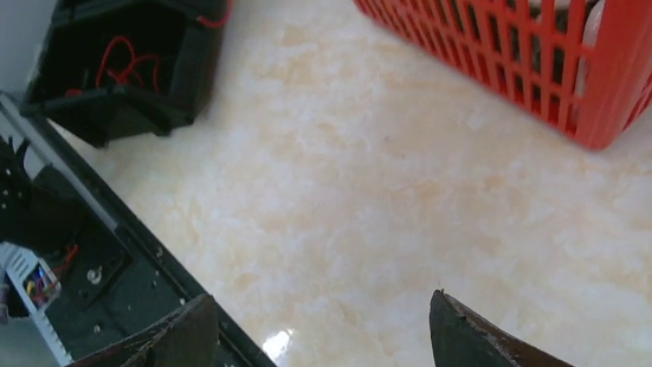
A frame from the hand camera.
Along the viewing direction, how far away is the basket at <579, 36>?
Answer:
8.6 in
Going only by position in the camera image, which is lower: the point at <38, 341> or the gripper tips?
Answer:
the point at <38, 341>
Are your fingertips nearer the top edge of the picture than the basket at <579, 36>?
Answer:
no
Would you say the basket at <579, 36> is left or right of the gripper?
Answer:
right
